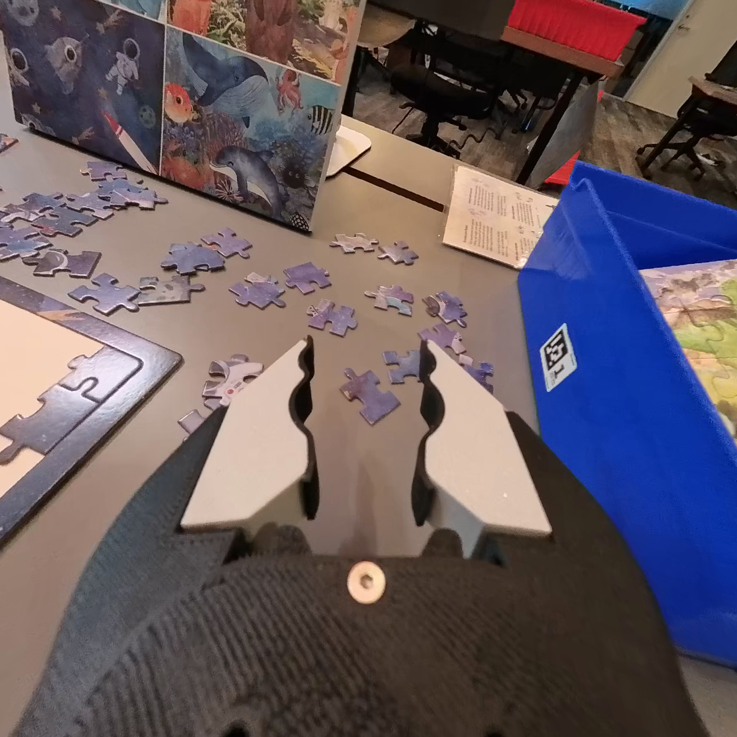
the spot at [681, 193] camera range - 245 millimeters.
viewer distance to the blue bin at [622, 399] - 148 millimeters.
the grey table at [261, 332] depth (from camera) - 218 millimeters.
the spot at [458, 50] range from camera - 1377 millimeters.
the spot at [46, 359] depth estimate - 176 millimeters.
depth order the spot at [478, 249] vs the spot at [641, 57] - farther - The spot at [641, 57].
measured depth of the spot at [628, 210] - 258 millimeters.
